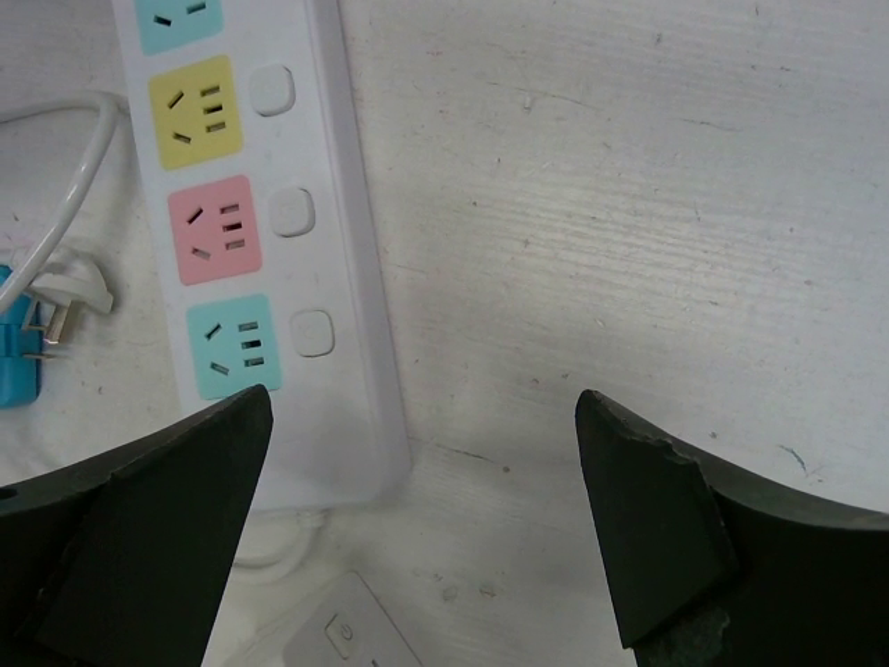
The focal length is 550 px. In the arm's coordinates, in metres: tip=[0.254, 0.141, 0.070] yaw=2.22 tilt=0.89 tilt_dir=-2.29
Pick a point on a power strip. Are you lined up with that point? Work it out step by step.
Power strip: pixel (242, 110)
Spot straight below the gripper: (465, 383)
Offset right in the picture ≈ -0.072 m
Offset up in the picture ≈ 0.095 m
Picture right, in the arm's axes = (cos(yaw), sin(yaw)) = (cos(2.22), sin(2.22)) = (-0.605, 0.797)
Picture up, in the arm's axes = (-sin(yaw), cos(yaw)) = (-0.797, -0.605)
Move = offset right * picture right + offset up * picture up = -0.072 * (-0.605, 0.797) + 0.095 * (-0.797, -0.605) = (-0.032, -0.115) m
New position = tip + move = (0.254, 0.141) + (-0.032, -0.115) = (0.222, 0.026) m
Distance to move = sqrt((-0.032)^2 + (-0.115)^2) = 0.119 m
Lined up (within 0.02 m)? 0.119 >= 0.02, so no
